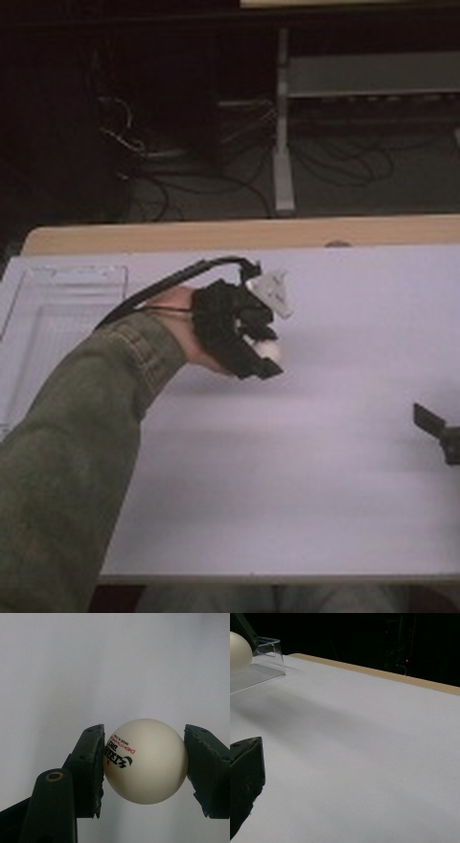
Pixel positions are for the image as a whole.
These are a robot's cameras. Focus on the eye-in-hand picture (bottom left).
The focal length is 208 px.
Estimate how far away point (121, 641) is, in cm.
25.0
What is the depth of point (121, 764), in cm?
7.7
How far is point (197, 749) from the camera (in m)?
0.08
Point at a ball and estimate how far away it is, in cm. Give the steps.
Pixel: (146, 760)
Opposite edges: (115, 731), (175, 791)
Span in the image = √((175 − 115)² + (791 − 731)²) = 85 px
Physical span ≈ 3.3 cm
Depth = focal length × physical span ÷ span in the image = 208 × 3.3 ÷ 85 = 8.1 cm
